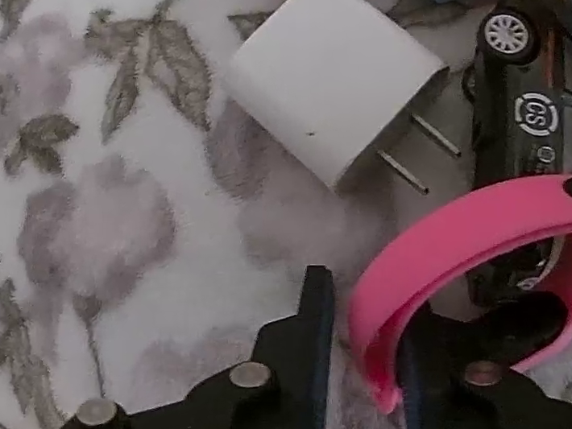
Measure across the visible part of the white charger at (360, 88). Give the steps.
Actual size ≈ 4.1 cm
Edge pixels: (298, 159), (408, 34)
Size in pixels = √((408 - 298)² + (159 - 34)²) = 167 px
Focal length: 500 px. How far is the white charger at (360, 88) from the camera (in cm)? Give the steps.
Depth = focal length · actual size / size in pixels = 500 · 4.1 / 167 = 12.3 cm
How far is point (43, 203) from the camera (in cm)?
14.6
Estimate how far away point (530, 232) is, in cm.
8.7
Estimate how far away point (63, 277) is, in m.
0.138
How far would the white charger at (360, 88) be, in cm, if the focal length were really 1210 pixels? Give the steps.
Depth = focal length · actual size / size in pixels = 1210 · 4.1 / 167 = 29.7 cm
